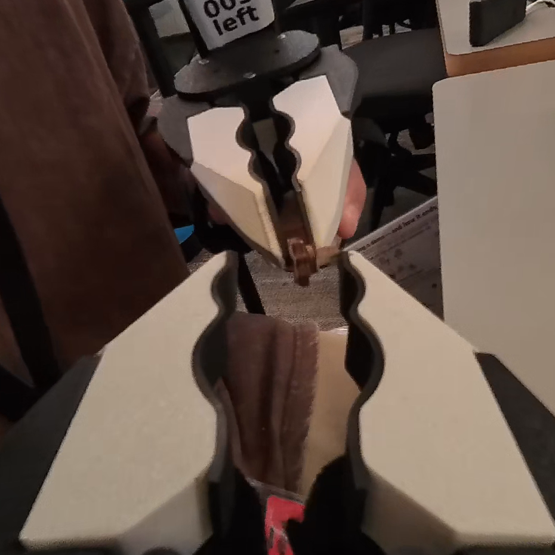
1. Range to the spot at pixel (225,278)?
12.1 cm
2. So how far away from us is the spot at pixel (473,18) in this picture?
67.6 cm
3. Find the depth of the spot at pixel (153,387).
8.6 cm
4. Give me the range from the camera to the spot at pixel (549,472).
6.8 cm
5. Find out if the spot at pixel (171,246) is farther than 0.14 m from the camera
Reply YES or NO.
YES
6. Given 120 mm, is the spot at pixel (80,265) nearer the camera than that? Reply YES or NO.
NO
